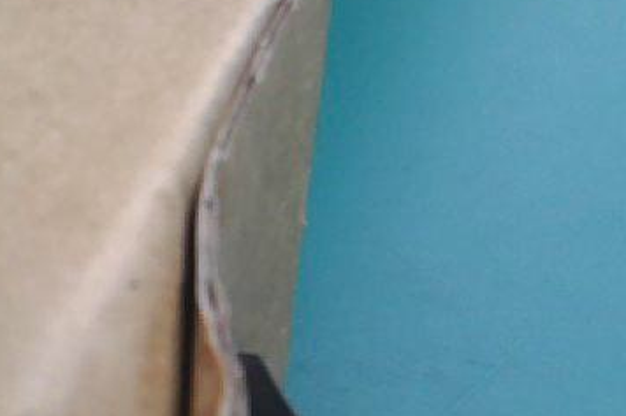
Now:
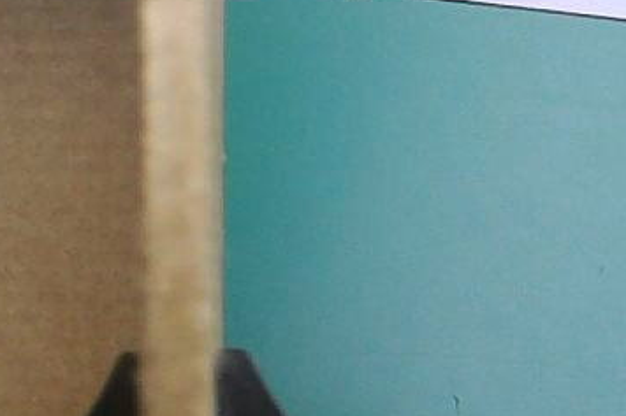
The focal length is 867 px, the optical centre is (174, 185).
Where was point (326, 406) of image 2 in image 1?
[603, 204]
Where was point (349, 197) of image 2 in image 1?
[614, 2]
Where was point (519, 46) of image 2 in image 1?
out of view
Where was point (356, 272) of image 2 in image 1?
out of view
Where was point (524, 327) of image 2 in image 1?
out of view
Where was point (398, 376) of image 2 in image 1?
out of view
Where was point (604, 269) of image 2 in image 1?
out of view
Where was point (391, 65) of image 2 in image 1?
out of view
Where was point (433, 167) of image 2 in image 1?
out of view
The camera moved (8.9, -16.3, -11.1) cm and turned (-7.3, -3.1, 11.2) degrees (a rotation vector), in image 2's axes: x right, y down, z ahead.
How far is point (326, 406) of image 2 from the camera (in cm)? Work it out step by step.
In image 1: (603, 204)
Lens distortion: small
With the camera's turn undone = (603, 204) rotated by (7.3, 3.1, -11.2) degrees = (653, 1)
Shift in y = 1 - 406 = -405 px
Pixels from centre = 1 - 185 = -184 px
Depth = (focal length * move down - pixels from centre * move ahead) / shift = (867 * (-16.3) - (-184) * (-11.1)) / (-405) = (-14132.1 - 2042.4) / (-405) = -16174.5 / (-405) = 39.9 cm
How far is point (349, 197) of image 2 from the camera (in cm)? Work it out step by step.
In image 1: (614, 2)
Lens distortion: small
With the camera's turn undone = (614, 2) rotated by (7.3, 3.1, -11.2) degrees = (636, -218)
Shift in y = -218 - 197 = -415 px
Pixels from centre = -218 - 185 = -403 px
Depth = (focal length * move down - pixels from centre * move ahead) / shift = (867 * (-16.3) - (-403) * (-11.1)) / (-415) = (-14132.1 - 4473.3) / (-415) = -18605.4 / (-415) = 44.8 cm
